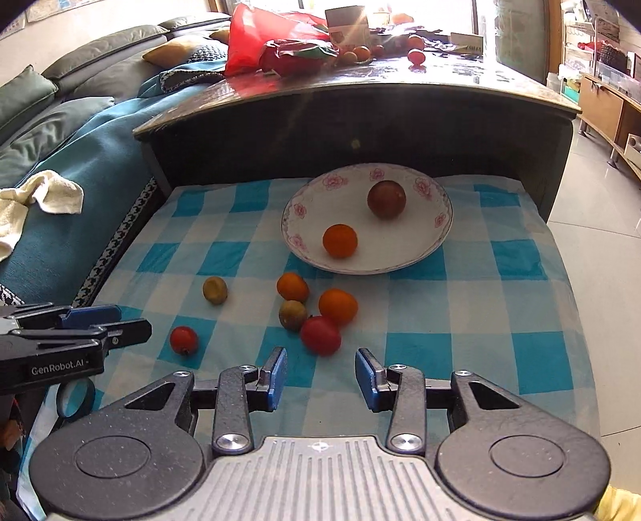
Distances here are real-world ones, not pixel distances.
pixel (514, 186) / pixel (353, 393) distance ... 33.2 centimeters
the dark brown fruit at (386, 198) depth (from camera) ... 30.1 centimeters
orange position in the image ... (339, 240)
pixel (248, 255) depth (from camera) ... 34.1 centimeters
